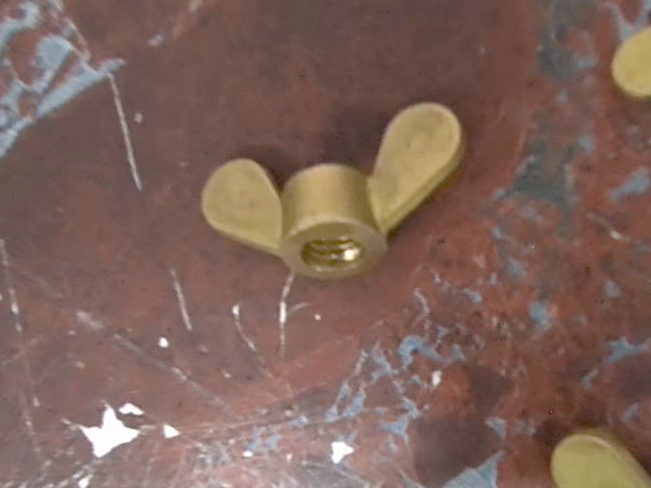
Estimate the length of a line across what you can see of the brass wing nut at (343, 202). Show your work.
Physical size ≈ 4.2 cm
Endpoints: (229, 237), (456, 168)
Size in the image = √((456 - 229)² + (237 - 168)²) = 237 px
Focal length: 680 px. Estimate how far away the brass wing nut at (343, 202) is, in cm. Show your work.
Depth = focal length · physical size / size in the image = 680 · 4.2 / 237 = 12.1 cm
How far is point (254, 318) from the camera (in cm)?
13.6
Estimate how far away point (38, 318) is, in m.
0.147
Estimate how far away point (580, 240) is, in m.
0.121
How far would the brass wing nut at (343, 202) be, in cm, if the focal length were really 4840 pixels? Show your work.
Depth = focal length · physical size / size in the image = 4840 · 4.2 / 237 = 85.8 cm
